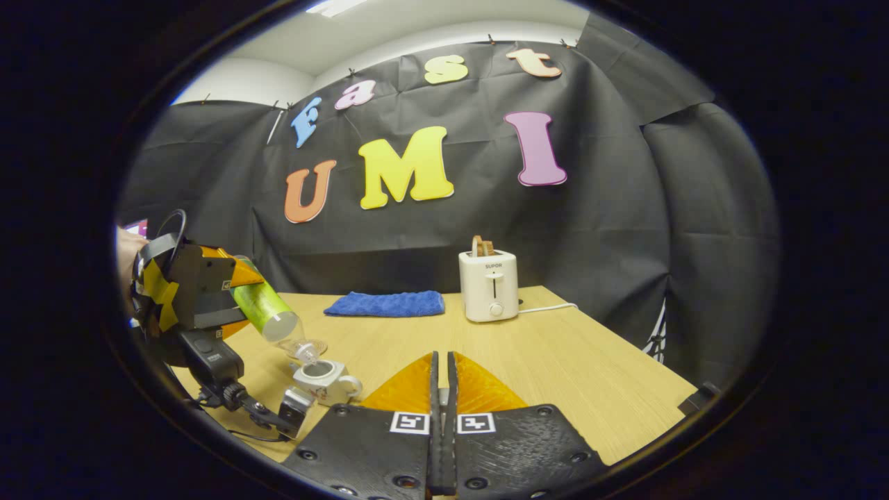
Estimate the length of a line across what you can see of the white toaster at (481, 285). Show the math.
Physical span ≈ 12.7 cm
Edges: (460, 287), (517, 284)
Span in pixels = √((517 - 460)² + (287 - 284)²) = 57 px
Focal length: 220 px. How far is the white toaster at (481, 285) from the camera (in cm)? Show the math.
Distance = focal length × physical span / span in pixels = 220 × 12.7 / 57 = 49.0 cm
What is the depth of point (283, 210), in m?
0.828
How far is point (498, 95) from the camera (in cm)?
59.3
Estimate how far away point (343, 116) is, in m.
0.762
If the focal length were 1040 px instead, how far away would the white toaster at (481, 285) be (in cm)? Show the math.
Distance = focal length × physical span / span in pixels = 1040 × 12.7 / 57 = 231.7 cm
